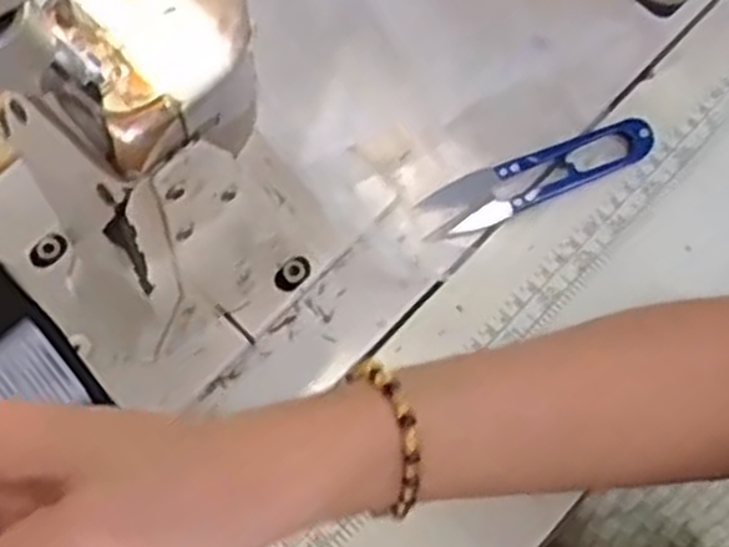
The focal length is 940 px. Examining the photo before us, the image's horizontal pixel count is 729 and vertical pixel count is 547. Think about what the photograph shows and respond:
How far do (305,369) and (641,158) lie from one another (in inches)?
7.44

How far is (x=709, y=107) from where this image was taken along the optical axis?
1.526 feet

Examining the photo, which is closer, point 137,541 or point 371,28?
point 137,541

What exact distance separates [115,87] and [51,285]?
17.4cm

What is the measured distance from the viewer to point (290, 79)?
44.2cm

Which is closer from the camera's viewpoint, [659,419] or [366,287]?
[659,419]

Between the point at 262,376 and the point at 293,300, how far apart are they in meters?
0.037

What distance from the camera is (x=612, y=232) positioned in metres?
0.443

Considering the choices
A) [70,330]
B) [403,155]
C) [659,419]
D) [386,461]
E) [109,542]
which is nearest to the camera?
[109,542]

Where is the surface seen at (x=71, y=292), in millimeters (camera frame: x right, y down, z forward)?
(-128, 8, 413)

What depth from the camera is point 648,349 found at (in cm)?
31.7

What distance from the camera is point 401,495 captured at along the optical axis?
269mm

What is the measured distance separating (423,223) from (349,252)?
0.040m

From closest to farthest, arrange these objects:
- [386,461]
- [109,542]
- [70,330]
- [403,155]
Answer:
[109,542]
[386,461]
[70,330]
[403,155]

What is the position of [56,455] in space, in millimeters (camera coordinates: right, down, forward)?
(-71, 42, 216)

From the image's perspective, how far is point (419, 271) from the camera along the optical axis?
43.3 centimetres

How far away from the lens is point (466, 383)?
0.303 m

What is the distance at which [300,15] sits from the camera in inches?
17.17

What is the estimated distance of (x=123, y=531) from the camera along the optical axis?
0.211 meters

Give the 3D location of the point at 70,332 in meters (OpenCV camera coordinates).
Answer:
(-0.127, 0.025, 0.409)

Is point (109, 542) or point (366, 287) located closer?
point (109, 542)

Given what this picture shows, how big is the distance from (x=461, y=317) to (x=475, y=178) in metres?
0.069

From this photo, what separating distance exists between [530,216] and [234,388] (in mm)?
158
